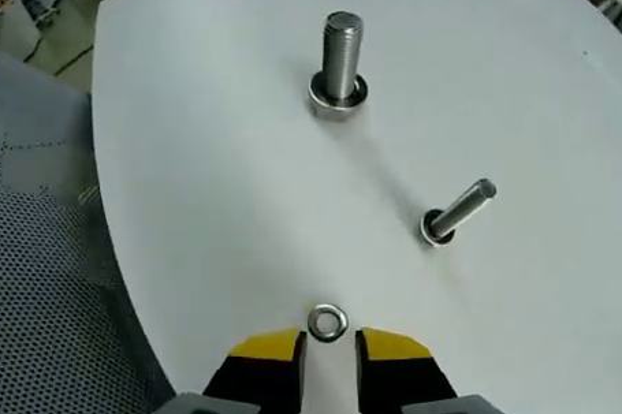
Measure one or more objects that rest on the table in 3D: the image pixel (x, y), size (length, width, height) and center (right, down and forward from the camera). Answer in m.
1. silver metal bolt: [438, 227], [0.018, 0.013, 0.061], [0.064, 0.004, 0.122] m
2. silver metal bolt: [336, 89], [0.033, 0.023, 0.066], [0.017, -0.072, 0.148] m

